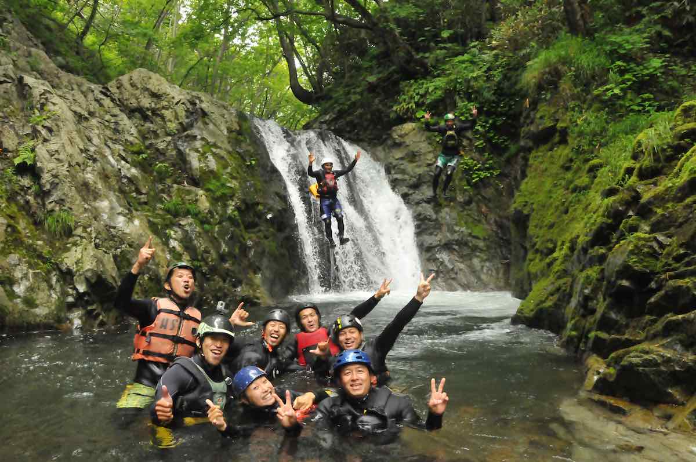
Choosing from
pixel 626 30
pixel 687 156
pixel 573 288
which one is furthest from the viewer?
pixel 626 30

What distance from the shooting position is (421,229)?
14.7m

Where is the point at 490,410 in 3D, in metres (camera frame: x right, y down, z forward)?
(1.33, 1.67, 4.61)

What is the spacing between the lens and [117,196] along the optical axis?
1006 cm

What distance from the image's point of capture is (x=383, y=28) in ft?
54.4

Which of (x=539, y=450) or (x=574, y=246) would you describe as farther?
(x=574, y=246)

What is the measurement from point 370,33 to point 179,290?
57.1ft

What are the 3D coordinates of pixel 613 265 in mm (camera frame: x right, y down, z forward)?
(2916, 375, 5441)

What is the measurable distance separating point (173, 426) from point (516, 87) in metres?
12.5

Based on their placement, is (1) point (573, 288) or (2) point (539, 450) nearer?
(2) point (539, 450)

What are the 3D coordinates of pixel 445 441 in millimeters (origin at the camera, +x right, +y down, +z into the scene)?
(762, 1651, 3893)

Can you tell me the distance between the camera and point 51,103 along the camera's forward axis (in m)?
10.4

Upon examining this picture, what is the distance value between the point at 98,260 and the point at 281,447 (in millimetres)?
6256

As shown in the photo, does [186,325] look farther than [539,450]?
Yes

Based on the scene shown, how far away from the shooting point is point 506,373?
573 centimetres

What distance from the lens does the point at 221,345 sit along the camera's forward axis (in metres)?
4.24

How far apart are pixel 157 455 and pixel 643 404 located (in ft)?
13.0

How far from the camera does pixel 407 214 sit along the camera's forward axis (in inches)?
595

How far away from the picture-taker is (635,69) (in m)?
9.54

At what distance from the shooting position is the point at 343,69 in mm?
20953

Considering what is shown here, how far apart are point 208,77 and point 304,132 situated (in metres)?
10.9

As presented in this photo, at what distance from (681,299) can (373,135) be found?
1382cm

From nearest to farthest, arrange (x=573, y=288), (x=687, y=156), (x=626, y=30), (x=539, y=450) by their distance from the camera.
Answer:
1. (x=539, y=450)
2. (x=687, y=156)
3. (x=573, y=288)
4. (x=626, y=30)
